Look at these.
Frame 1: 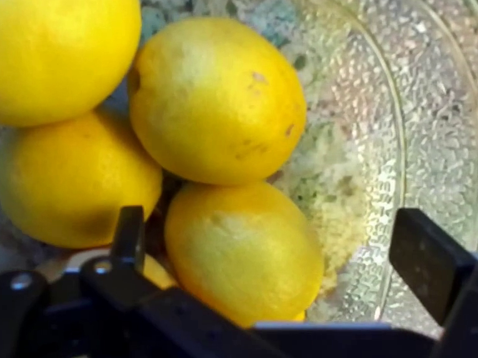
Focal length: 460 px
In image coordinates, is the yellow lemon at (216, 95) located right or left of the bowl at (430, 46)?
left
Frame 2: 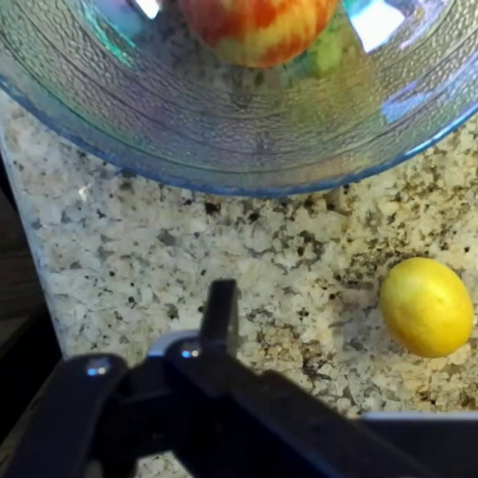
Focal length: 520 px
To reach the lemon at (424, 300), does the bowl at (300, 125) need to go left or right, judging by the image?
right
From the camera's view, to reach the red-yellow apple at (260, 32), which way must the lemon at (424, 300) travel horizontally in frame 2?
left
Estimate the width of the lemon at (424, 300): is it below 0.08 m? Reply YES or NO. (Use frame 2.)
YES
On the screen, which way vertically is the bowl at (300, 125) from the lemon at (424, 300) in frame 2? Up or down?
up
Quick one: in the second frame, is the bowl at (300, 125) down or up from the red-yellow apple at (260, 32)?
down
